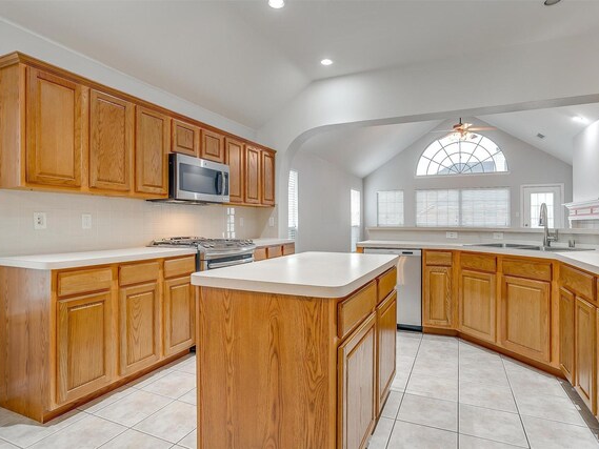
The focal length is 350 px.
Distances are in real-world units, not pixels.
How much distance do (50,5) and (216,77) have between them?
150 centimetres

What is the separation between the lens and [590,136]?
5421 millimetres

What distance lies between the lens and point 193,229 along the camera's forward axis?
12.5 feet

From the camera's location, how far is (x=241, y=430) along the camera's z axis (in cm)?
135

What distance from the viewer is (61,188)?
7.61 ft

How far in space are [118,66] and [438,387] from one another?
3489 mm

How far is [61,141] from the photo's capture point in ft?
7.53

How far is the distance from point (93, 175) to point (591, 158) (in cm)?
676

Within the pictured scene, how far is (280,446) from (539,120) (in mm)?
7122

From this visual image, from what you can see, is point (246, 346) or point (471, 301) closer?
point (246, 346)

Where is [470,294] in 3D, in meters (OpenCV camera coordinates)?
(1.55, 0.64, 3.13)

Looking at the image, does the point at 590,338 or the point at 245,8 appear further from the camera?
the point at 245,8

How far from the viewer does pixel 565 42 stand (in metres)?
3.06

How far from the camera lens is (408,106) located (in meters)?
3.70

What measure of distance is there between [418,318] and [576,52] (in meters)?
2.81

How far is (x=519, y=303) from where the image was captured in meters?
2.69

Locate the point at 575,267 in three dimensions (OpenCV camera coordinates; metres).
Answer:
(1.70, 0.27, 2.10)

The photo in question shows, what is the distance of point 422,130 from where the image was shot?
8.98 meters

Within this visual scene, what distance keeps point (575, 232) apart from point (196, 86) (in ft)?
12.6

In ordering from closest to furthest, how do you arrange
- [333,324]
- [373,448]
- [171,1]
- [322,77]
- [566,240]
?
[333,324], [373,448], [171,1], [566,240], [322,77]

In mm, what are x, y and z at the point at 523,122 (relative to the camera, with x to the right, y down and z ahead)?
(4506, -2050, 6884)

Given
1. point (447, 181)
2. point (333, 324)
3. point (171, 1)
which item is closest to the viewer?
point (333, 324)

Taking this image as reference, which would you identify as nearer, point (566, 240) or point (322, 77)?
point (566, 240)
